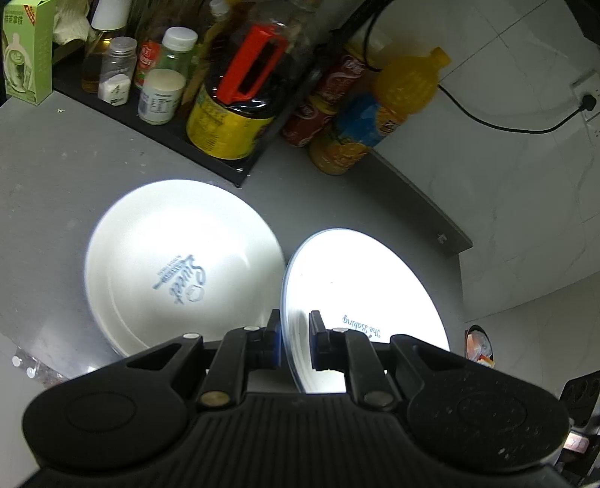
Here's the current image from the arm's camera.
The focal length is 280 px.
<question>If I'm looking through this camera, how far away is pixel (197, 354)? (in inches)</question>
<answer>3.3 inches from the camera.</answer>
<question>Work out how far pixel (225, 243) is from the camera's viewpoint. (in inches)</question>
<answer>Estimated at 11.1 inches.</answer>
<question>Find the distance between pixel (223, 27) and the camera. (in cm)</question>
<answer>22.2 centimeters.</answer>
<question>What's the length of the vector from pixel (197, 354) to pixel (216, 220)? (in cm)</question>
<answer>Somewhere around 21.4 centimeters.</answer>
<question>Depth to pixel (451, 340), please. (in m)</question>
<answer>Looks like 0.456 meters.</answer>
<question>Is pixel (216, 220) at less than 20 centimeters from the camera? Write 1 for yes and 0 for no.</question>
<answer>0</answer>
